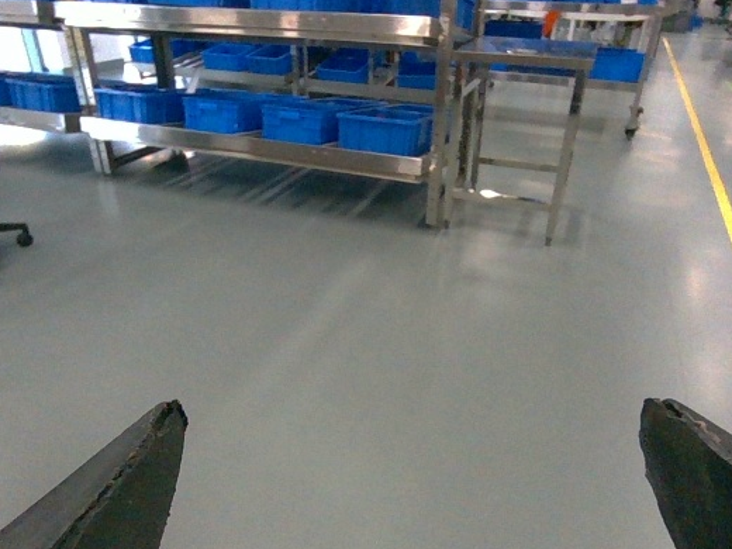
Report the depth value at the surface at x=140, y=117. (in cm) 284.6 centimeters
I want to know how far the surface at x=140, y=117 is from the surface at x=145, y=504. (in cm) 308.4 centimeters
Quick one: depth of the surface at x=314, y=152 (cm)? 253.3 centimeters
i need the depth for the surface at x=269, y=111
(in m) 2.617 meters
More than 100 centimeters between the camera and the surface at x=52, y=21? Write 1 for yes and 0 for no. 1
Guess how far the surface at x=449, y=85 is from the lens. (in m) 2.344 meters
